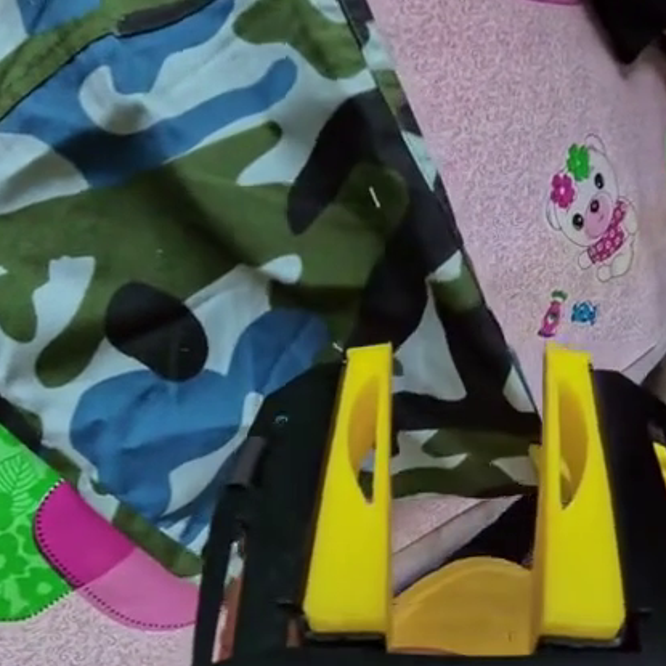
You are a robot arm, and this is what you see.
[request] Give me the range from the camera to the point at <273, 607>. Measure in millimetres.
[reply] About 65 millimetres
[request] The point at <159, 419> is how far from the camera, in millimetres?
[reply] About 199 millimetres
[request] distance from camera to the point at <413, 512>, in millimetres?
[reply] About 289 millimetres
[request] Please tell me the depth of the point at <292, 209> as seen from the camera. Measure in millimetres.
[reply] About 201 millimetres
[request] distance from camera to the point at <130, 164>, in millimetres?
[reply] About 171 millimetres
